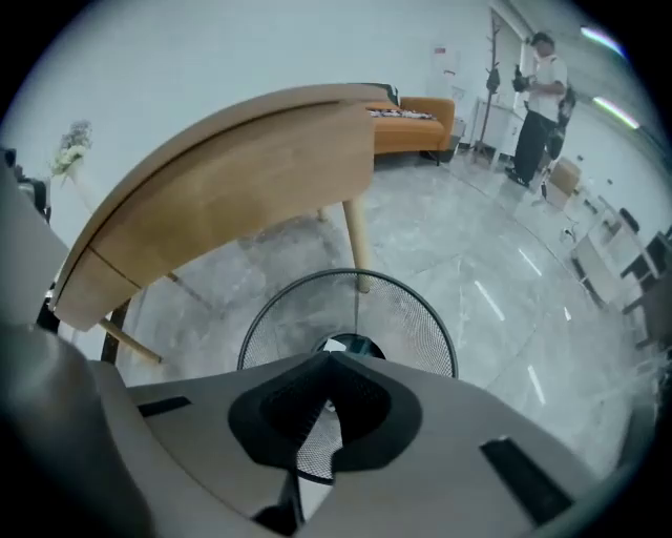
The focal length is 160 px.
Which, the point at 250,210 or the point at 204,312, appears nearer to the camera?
the point at 250,210

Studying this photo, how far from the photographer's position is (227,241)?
0.19 metres

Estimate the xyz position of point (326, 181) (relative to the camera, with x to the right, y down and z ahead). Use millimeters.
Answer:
(-8, -109, 172)

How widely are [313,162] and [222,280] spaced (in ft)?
2.06

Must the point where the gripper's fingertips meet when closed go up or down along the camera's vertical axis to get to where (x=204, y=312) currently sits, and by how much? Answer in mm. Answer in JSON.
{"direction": "down", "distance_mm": 93}

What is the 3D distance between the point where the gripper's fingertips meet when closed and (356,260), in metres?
0.28

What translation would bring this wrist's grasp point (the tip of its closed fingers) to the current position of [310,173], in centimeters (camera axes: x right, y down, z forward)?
(-1.8, -16.4, 5.1)

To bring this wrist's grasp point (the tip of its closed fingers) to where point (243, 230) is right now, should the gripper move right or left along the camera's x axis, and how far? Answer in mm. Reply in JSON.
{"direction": "left", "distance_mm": 110}

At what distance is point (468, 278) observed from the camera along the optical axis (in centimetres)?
45.4

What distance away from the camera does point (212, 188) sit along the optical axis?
12.9 cm

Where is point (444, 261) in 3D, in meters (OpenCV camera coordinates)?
(0.409, -0.046, 0.507)

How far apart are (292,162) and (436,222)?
2.360 feet

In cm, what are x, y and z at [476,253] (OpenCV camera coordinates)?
(58.0, -8.1, 50.8)

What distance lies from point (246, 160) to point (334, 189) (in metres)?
0.11

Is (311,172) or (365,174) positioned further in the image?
(365,174)

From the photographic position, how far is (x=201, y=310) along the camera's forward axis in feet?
1.63

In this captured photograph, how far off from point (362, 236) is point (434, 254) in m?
0.39

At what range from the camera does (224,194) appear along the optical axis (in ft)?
0.46

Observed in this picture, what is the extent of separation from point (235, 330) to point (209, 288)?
0.26 m

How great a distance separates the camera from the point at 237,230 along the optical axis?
0.602 feet

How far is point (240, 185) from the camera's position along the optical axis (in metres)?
0.14

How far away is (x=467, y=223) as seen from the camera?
61.1 centimetres

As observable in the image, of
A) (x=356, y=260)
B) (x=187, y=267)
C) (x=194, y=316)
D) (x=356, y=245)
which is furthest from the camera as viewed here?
(x=187, y=267)

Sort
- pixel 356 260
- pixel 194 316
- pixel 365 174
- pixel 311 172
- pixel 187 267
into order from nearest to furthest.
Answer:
pixel 311 172 < pixel 365 174 < pixel 356 260 < pixel 194 316 < pixel 187 267

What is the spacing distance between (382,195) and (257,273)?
2.404 ft

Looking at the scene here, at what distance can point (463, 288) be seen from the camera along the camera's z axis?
438 millimetres

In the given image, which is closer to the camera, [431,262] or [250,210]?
[250,210]
